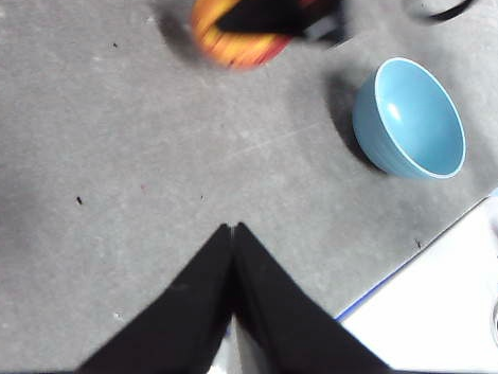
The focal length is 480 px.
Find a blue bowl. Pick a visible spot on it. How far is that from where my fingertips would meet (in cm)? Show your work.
Where the fingertips would meet: pixel (237, 235), depth ≈ 12.3 cm
Blue bowl: pixel (408, 129), depth ≈ 50.7 cm
Forward = object depth - fingertip depth = 50.7 - 12.3 = 38.4 cm
Right of the fingertips ≈ 18.3 cm
Down from the fingertips ≈ -2.0 cm
Straight-line distance = √(forward² + right² + down²) = √(38.4² + 18.3² + (-2.0)²) = 42.6 cm
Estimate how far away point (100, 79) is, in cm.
34.5
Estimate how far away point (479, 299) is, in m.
0.473
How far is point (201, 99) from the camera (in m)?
0.389
